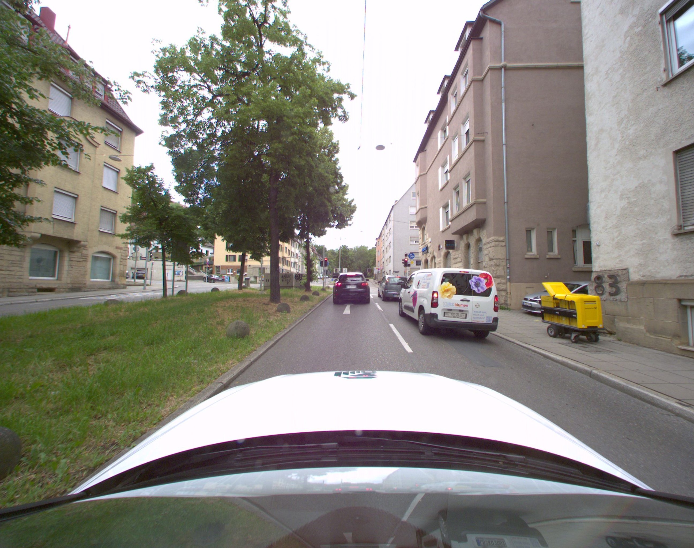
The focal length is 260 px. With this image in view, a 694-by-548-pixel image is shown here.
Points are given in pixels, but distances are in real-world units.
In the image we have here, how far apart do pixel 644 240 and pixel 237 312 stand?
11.0m

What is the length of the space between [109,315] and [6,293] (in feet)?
43.4

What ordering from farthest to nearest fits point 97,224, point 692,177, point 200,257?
point 97,224, point 200,257, point 692,177

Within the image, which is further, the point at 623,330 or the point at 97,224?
the point at 97,224

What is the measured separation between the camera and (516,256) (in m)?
12.2

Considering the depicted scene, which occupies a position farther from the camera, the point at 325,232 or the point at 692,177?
the point at 325,232

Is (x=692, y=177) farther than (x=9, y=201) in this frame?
No

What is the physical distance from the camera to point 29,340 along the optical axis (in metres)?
4.29

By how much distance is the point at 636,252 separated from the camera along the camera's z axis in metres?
6.05

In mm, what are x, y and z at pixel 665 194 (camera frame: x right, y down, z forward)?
(6613, -1626, 5477)

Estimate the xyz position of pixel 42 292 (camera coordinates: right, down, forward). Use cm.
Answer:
(-1853, 116, 1555)

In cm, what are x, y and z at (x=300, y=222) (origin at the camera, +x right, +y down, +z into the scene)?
(-329, -316, 1653)

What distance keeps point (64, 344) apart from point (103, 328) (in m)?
1.00

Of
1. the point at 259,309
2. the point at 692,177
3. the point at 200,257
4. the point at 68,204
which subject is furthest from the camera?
the point at 68,204

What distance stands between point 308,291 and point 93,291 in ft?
48.2

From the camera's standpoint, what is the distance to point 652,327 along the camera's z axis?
222 inches

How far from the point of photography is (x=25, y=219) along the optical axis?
5.71m

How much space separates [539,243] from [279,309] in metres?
12.1

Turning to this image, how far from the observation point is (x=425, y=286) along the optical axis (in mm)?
7236

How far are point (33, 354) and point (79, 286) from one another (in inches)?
745

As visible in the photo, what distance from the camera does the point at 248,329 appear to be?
573 cm

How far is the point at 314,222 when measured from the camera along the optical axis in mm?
13675

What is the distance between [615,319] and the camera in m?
6.43
